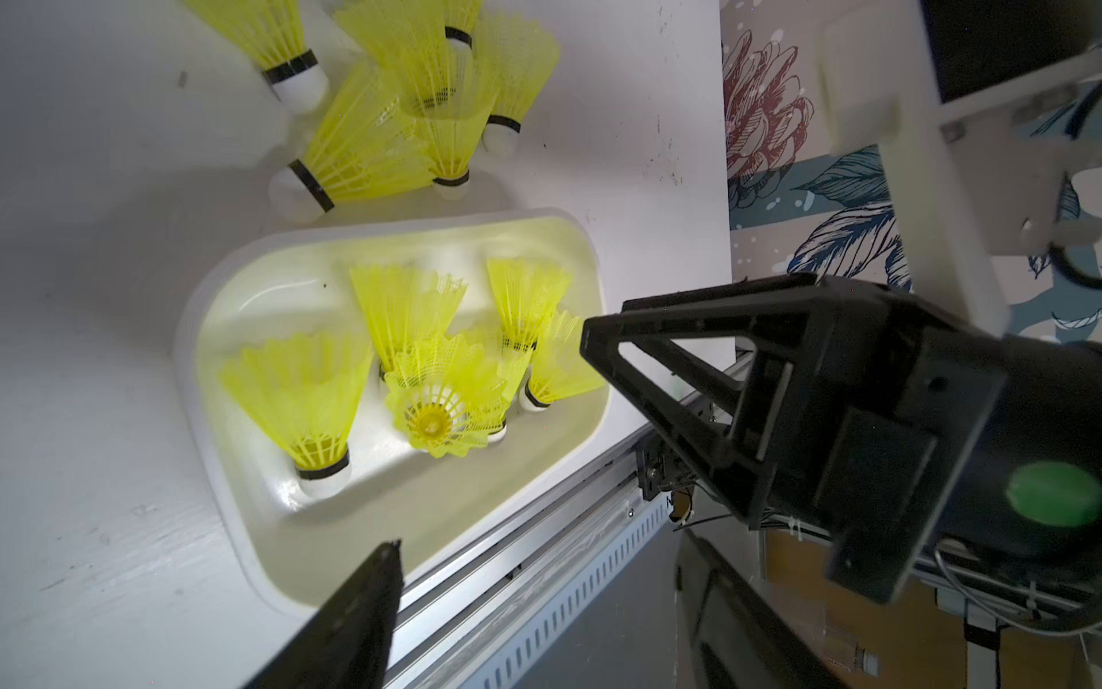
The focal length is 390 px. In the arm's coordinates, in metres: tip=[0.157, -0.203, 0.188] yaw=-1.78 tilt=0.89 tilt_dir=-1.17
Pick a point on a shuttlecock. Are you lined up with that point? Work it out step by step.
Shuttlecock: at (296, 381)
Spot straight below the gripper: (343, 442)
Gap right in the picture ≈ -0.018 m
Gap up in the picture ≈ 0.030 m
Picture right, in the arm's axes = (cos(yaw), sin(yaw)) = (cos(-1.78), sin(-1.78)) = (-0.208, -0.978)
Picture up, in the arm's axes = (-sin(yaw), cos(yaw)) = (0.978, -0.208)
Move = gap right × picture right + gap up × picture up = -0.018 × (-0.208, -0.978) + 0.030 × (0.978, -0.208) = (0.033, 0.011) m
Target = tip + move = (0.157, -0.203) + (0.033, 0.011) = (0.190, -0.192) m
Distance to move = √(0.033² + 0.011²) = 0.035 m
Lined up (within 0.02 m)? 0.035 ≥ 0.02, so no
